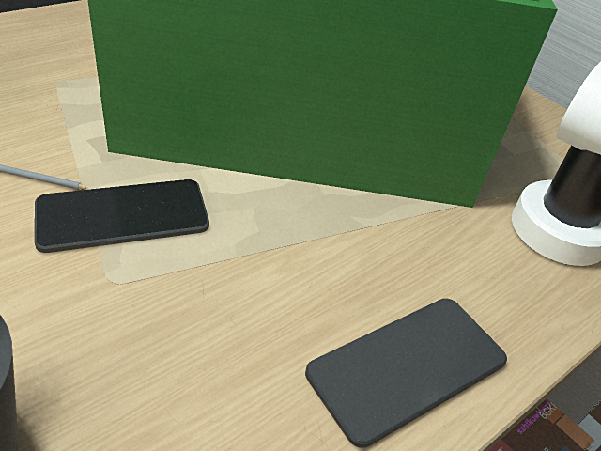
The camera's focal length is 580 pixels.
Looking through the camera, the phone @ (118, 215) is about fifty-four centimetres away.
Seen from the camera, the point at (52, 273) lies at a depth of forty-nine centimetres.
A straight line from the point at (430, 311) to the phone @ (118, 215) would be thirty centimetres long.
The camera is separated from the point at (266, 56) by fifty-three centimetres.
